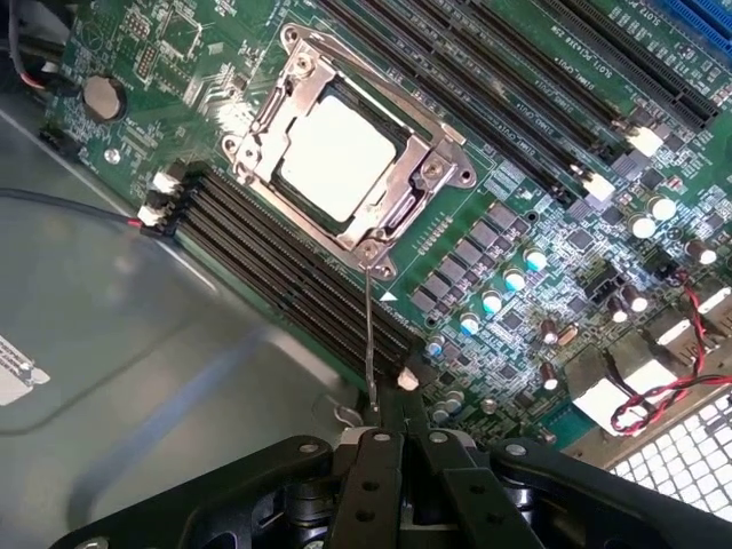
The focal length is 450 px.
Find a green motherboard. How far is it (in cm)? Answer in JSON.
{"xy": [197, 65], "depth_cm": 20.6}
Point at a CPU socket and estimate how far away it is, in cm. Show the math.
Position in the image: (341, 151)
Opposite edges: (289, 219), (395, 86)
Apparent size = √((395 - 289)² + (219 - 86)²) = 170 px
Actual size ≈ 7.7 cm
Depth = focal length × actual size / apparent size = 450 × 7.7 / 170 = 20.4 cm
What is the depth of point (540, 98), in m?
0.172
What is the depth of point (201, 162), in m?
0.220
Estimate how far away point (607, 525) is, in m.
0.082
